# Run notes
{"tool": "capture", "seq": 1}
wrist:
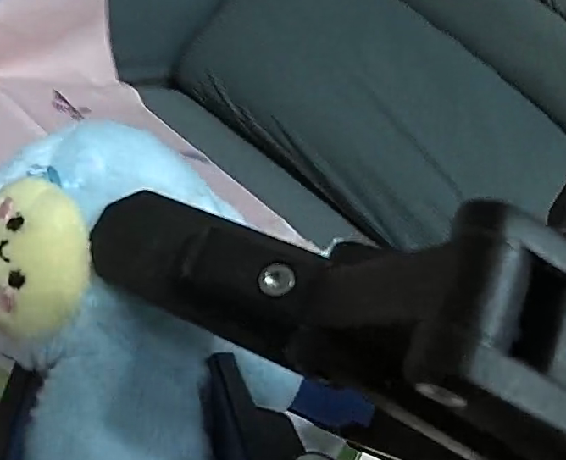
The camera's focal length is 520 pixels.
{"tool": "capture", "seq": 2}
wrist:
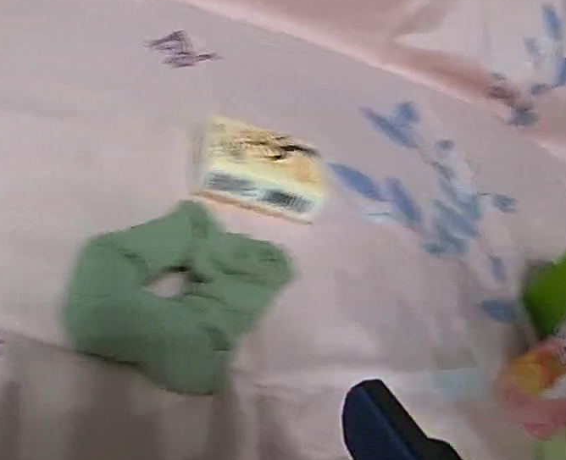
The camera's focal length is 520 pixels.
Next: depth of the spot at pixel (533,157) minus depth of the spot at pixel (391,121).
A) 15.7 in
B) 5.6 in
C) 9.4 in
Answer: B) 5.6 in
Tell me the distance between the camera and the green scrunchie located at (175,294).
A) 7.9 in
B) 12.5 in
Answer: A) 7.9 in
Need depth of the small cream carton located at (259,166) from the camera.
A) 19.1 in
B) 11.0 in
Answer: B) 11.0 in
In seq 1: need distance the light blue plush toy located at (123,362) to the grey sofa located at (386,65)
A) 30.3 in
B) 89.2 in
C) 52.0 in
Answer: A) 30.3 in
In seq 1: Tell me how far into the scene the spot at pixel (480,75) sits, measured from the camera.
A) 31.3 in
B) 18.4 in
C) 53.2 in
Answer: A) 31.3 in
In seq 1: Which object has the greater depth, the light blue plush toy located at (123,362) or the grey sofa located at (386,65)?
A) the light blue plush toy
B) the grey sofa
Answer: B) the grey sofa
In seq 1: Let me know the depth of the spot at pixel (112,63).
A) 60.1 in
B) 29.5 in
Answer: B) 29.5 in
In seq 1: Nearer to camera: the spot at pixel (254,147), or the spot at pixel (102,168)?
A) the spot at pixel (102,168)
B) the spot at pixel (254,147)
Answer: A) the spot at pixel (102,168)
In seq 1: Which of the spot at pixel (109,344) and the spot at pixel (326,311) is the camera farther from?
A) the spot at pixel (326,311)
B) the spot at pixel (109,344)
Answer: B) the spot at pixel (109,344)
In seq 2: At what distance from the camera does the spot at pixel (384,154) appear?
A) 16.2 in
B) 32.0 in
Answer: A) 16.2 in
